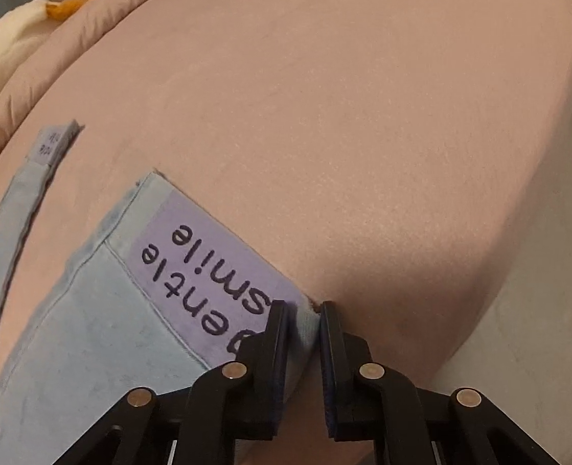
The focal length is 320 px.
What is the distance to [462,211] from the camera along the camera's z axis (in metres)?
0.115

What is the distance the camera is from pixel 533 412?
0.434m

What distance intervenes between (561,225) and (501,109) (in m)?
0.715

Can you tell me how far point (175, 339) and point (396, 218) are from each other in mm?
108

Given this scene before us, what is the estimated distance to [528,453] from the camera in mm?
42

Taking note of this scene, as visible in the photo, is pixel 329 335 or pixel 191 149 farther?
pixel 191 149

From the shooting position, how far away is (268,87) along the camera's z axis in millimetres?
179

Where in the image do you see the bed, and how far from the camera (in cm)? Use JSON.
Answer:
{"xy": [361, 84], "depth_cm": 15.7}

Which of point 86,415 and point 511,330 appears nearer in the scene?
point 86,415

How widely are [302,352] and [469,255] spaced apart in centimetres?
7.5

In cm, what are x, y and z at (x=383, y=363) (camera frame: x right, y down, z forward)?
(3.6, 4.9, 10.8)

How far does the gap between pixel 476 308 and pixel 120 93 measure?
0.328 metres

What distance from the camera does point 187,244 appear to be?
14.7 cm

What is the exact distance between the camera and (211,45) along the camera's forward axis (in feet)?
0.764

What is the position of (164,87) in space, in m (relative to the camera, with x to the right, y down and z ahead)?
(-0.101, -0.117, 0.225)

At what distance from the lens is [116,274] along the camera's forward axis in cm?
15.6

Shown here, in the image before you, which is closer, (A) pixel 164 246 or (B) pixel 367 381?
(B) pixel 367 381

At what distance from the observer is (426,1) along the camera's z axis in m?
0.178
